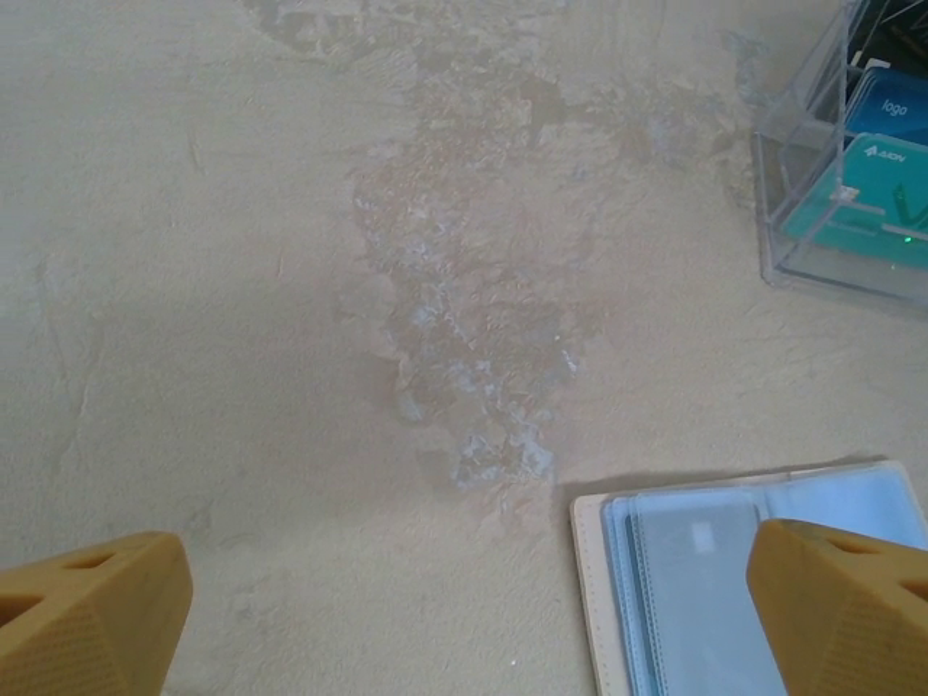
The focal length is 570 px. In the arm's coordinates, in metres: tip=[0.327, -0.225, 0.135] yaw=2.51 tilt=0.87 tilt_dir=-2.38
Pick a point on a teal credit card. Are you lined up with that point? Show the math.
Teal credit card: pixel (885, 181)
Going straight down, the gripper lands at: (394, 565)
Gap right in the image ≈ 0.208 m
Gap up in the image ≈ 0.161 m
Image right, in the arm's axes = (cos(yaw), sin(yaw)) = (cos(2.51), sin(2.51)) = (-0.807, 0.590)
Image up, in the arm's axes = (-sin(yaw), cos(yaw)) = (-0.590, -0.807)
Move = gap right × image right + gap up × image up = 0.208 × (-0.807, 0.590) + 0.161 × (-0.590, -0.807) = (-0.263, -0.007) m
Goal = tip + move = (0.327, -0.225) + (-0.263, -0.007) = (0.064, -0.232) m
Length of the move = √((-0.263)² + (-0.007)²) = 0.263 m
Lined up (within 0.02 m)? 0.263 ≥ 0.02, so no
